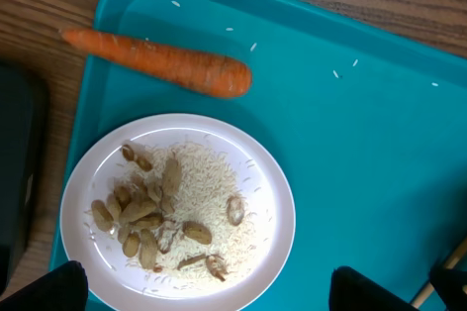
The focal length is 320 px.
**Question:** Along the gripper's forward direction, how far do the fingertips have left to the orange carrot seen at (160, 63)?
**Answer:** approx. 15.1 centimetres

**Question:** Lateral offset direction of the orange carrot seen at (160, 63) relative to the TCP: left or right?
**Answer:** left

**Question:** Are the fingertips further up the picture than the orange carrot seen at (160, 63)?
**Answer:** no

